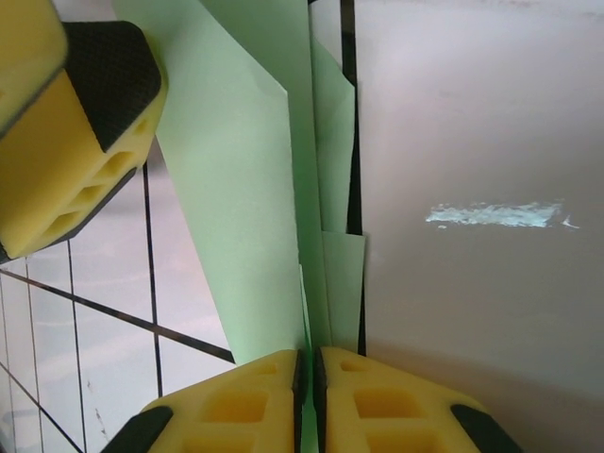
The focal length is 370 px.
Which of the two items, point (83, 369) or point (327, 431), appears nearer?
point (327, 431)

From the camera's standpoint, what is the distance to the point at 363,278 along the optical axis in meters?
0.087

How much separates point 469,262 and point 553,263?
1.4 centimetres

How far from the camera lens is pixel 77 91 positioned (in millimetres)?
81

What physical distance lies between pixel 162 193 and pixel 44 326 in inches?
7.83

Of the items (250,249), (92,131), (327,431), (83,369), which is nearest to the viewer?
(327,431)

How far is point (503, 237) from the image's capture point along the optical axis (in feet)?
0.220

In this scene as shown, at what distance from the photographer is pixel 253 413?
0.234 feet

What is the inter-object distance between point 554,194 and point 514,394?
0.120 feet

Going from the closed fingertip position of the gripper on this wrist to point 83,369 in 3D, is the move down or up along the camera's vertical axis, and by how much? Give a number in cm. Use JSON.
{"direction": "down", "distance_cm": 4.8}

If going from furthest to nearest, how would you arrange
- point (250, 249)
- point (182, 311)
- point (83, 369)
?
point (83, 369), point (182, 311), point (250, 249)

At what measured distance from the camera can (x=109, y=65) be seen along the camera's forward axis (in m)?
0.080

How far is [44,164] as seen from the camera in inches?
3.33

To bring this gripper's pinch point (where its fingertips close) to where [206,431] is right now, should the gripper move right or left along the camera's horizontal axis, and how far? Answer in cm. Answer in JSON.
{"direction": "left", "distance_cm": 1.7}

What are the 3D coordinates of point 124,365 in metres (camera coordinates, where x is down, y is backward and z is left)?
(0.066, -0.180, 0.087)

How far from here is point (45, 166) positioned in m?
0.085

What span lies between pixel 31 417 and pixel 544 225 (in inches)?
15.84

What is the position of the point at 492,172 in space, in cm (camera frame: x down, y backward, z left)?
(-1.1, -6.8, -3.5)

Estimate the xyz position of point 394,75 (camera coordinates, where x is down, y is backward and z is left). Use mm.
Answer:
(-33, -78, -20)

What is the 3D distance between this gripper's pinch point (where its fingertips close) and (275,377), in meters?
0.021

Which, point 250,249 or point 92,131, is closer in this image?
point 92,131

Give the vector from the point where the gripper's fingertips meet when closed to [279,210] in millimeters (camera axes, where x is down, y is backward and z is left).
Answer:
(-39, -4, 8)

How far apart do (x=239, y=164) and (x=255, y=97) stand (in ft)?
0.059

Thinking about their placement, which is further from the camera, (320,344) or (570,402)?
(320,344)

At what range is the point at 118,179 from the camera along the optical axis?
10.5 centimetres

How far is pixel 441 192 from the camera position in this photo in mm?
74

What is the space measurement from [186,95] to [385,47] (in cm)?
5.2
